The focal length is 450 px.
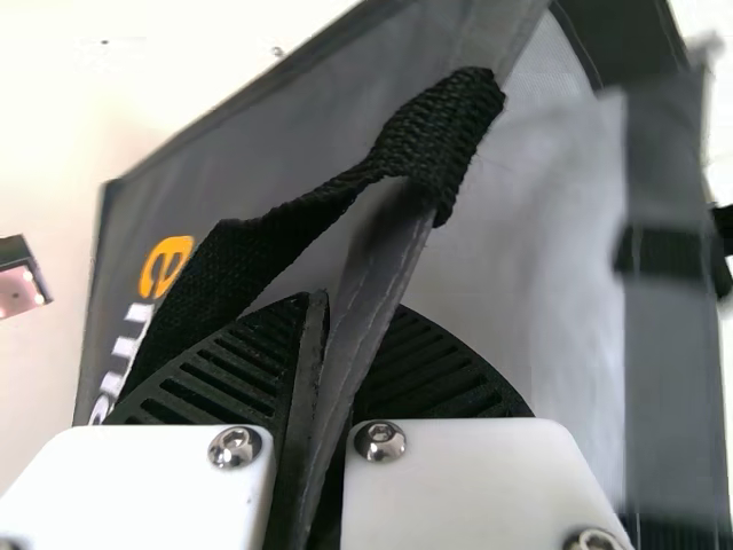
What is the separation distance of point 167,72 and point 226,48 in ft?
0.286

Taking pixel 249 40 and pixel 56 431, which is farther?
pixel 249 40

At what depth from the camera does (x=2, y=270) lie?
393 millimetres

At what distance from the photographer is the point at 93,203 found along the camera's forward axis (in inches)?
17.48

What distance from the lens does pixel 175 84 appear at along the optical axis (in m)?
0.523

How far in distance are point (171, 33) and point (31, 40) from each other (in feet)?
0.472

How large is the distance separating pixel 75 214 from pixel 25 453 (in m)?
0.216

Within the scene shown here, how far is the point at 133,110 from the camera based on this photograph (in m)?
0.491

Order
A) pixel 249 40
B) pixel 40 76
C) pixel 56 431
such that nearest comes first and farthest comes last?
pixel 56 431
pixel 40 76
pixel 249 40

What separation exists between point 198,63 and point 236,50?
5.7 centimetres

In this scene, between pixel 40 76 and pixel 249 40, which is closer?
pixel 40 76

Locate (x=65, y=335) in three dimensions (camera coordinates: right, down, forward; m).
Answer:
(-0.273, 0.055, 0.403)

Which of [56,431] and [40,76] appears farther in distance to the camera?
[40,76]

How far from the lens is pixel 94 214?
17.41 inches

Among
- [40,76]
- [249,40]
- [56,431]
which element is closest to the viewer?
[56,431]

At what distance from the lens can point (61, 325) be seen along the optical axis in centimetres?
40.3

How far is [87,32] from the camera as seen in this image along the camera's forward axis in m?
0.488

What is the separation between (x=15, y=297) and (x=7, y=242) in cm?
5.1

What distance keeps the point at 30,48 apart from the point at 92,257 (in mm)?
228

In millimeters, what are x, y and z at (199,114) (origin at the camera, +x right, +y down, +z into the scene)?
(-197, -189, 528)

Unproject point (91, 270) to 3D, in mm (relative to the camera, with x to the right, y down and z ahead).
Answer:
(-263, -3, 425)

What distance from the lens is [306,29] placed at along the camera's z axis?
629 millimetres

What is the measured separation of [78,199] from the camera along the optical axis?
438mm
